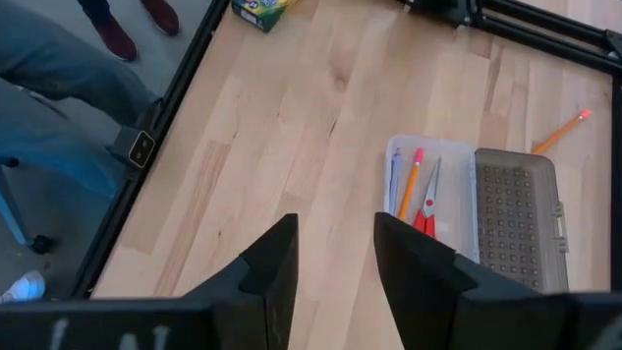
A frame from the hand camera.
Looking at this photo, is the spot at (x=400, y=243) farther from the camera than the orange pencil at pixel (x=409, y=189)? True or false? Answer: false
